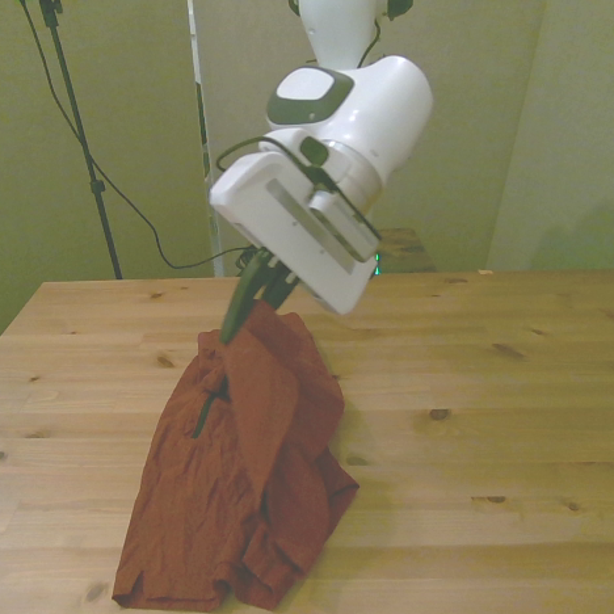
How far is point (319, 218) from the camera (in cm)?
51.1
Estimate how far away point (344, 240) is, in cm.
53.2
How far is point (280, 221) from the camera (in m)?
0.49
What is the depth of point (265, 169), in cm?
46.9
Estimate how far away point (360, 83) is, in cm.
52.2
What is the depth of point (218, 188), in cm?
45.8
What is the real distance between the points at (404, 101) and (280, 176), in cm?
15.0
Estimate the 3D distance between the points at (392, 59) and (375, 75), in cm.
3.0
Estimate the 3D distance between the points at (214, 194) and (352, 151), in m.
0.14
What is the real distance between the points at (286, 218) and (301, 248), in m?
0.04
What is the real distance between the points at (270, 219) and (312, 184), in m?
0.06
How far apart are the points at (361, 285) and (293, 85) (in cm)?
22.7
